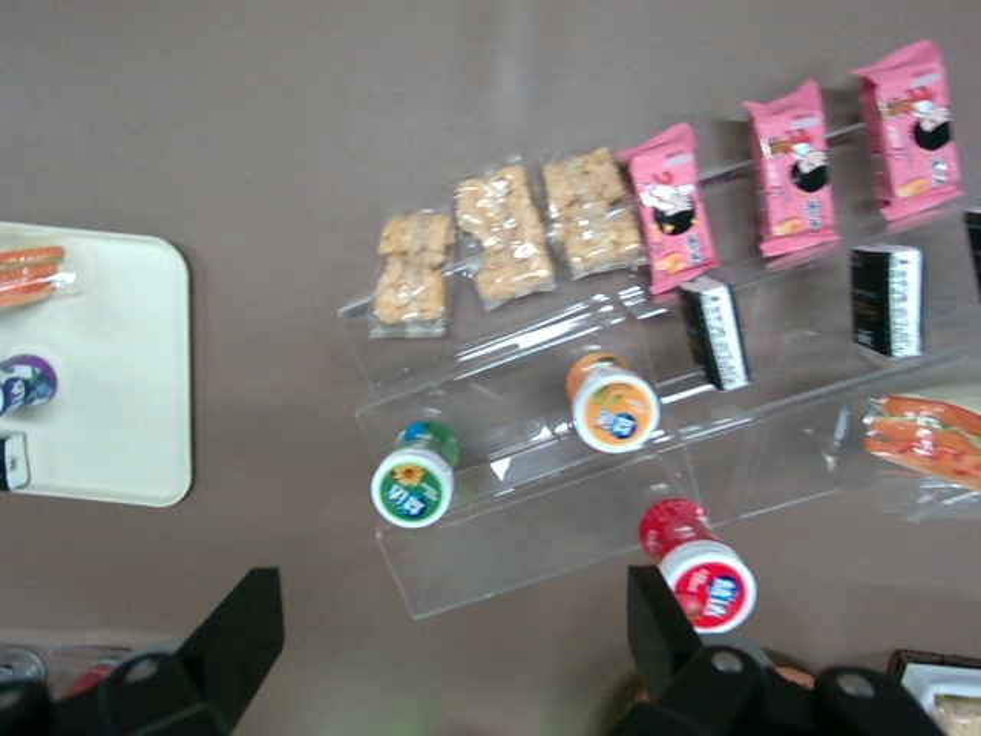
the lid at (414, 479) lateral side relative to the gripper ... left
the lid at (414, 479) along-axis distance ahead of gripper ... 24.6 cm
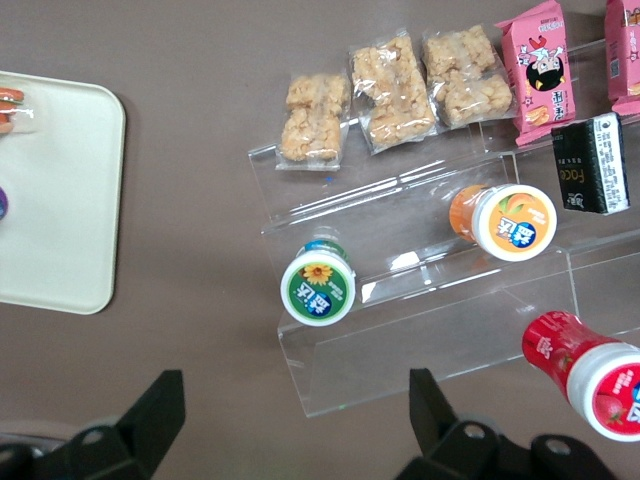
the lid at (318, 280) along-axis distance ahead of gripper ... 12.8 cm
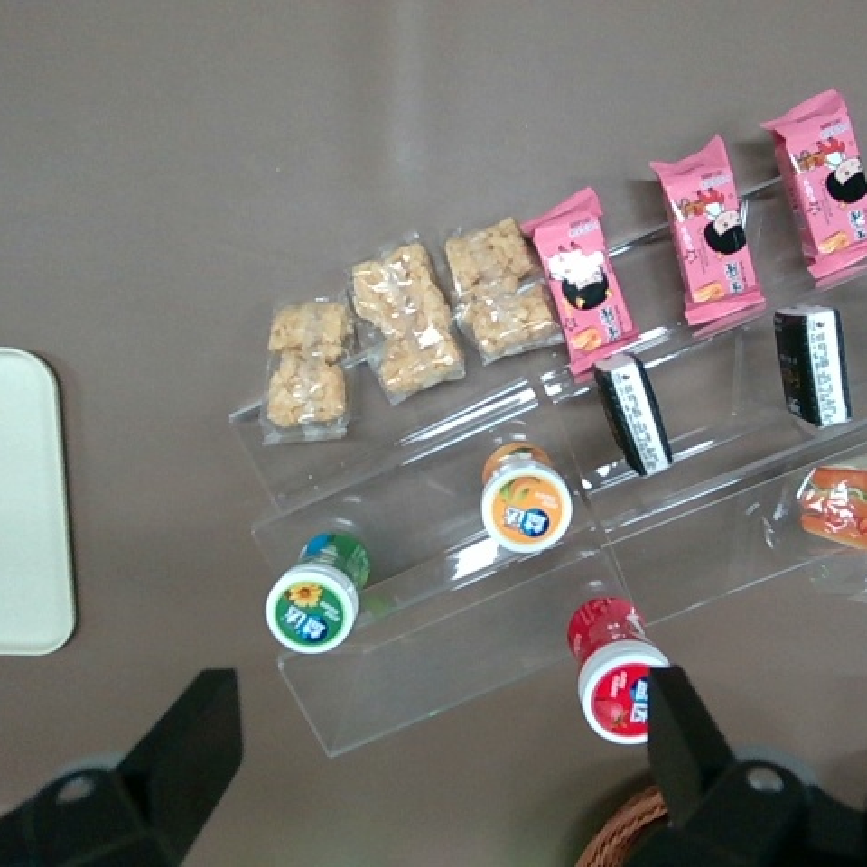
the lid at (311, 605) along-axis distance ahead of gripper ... 26.9 cm
